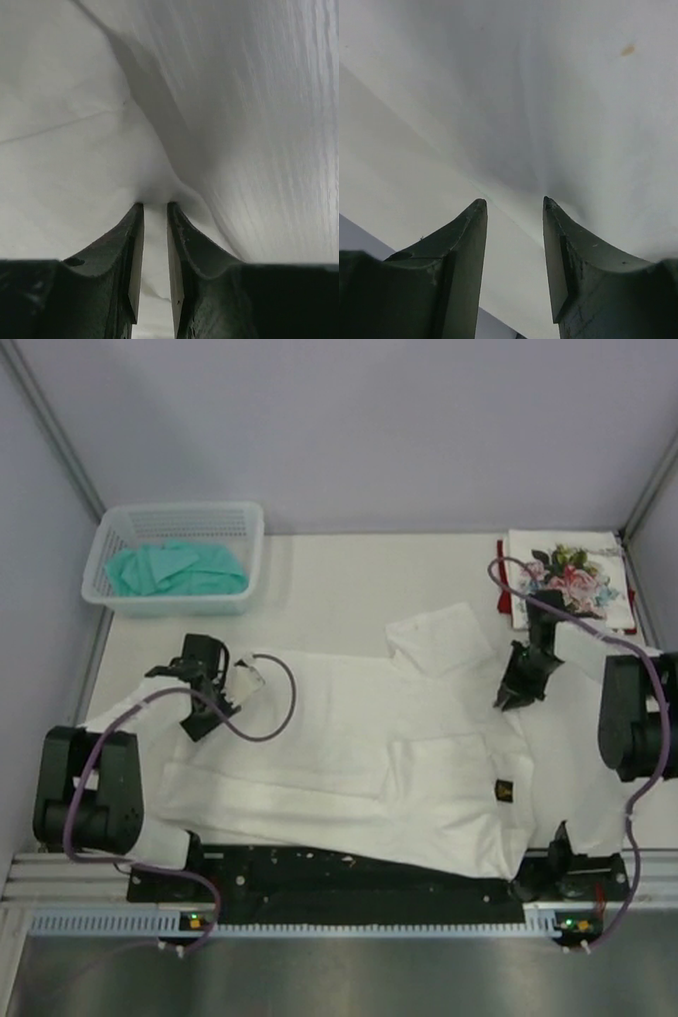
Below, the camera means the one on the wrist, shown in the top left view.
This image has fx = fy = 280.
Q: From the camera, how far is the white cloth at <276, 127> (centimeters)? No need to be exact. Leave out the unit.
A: 10
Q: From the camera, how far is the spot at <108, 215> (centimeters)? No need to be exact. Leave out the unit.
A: 17
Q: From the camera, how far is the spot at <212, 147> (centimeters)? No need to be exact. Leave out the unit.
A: 12
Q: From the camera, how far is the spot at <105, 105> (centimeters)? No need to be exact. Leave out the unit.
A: 11
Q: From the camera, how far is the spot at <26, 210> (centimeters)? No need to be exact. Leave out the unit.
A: 18
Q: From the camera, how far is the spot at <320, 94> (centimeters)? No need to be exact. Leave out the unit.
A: 9
